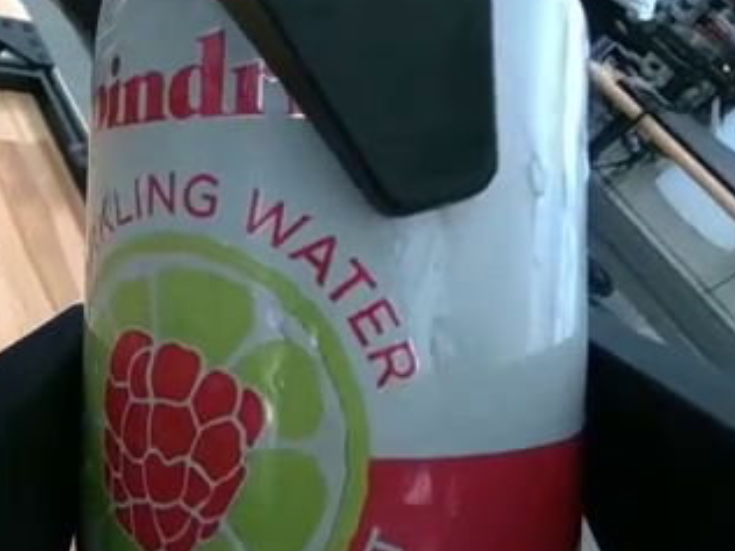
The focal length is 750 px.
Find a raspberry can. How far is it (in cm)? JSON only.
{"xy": [336, 347], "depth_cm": 7.6}
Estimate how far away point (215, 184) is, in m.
0.08
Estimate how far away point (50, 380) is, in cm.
8.0
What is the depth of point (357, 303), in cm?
7.6
